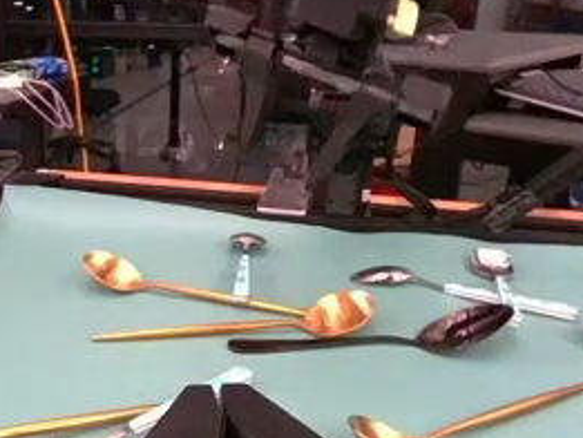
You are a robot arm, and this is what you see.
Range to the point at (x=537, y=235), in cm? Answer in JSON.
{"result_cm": 76.7}
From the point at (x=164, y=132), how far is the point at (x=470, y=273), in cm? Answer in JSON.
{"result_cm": 312.4}
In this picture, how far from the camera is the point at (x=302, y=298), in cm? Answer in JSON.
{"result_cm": 59.5}
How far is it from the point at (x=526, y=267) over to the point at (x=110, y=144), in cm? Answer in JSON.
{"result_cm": 310.1}
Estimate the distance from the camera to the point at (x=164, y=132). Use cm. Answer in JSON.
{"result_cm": 366.0}
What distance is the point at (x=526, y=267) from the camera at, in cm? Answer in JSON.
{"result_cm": 70.6}
